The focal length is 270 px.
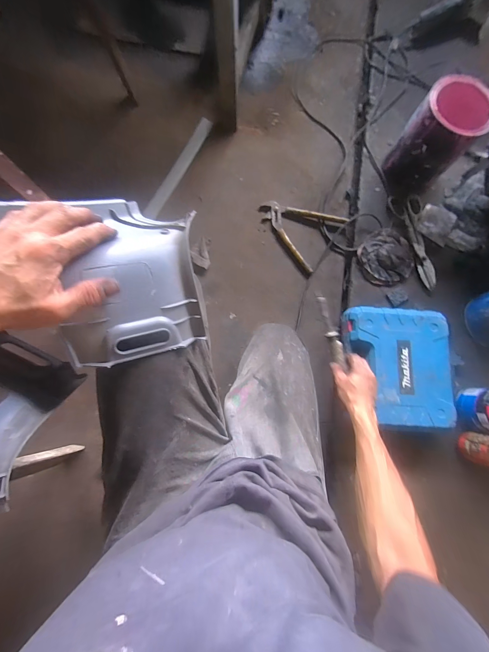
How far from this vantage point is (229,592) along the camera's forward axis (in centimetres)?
24.3

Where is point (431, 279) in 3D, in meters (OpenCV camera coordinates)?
(0.496, -0.124, 0.727)

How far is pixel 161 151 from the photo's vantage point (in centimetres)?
83.5

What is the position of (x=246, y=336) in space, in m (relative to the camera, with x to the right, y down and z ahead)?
(0.004, 0.027, 0.693)

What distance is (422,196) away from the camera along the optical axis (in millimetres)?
777

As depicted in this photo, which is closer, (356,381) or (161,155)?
(356,381)

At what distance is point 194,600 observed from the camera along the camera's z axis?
0.211 meters

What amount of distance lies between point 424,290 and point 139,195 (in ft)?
2.909

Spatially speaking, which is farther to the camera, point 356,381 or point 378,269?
point 378,269

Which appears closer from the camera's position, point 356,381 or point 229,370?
point 356,381

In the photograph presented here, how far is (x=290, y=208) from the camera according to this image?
0.776 m

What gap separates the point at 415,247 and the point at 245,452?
0.698 meters

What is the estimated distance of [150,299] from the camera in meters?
0.303

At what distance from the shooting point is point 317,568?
341 millimetres

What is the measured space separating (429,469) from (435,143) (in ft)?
2.545

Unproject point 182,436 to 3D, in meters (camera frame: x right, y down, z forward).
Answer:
(-0.078, 0.140, 0.347)

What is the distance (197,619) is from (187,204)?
2.616ft

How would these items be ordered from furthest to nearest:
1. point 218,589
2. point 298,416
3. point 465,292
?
1. point 465,292
2. point 298,416
3. point 218,589

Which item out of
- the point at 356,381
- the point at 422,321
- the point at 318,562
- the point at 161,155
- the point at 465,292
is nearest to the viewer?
the point at 318,562

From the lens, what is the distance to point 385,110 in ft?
2.747

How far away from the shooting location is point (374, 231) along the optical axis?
0.747 meters

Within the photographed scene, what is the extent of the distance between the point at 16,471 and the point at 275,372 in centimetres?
47.6

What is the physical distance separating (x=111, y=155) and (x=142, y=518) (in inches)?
37.03
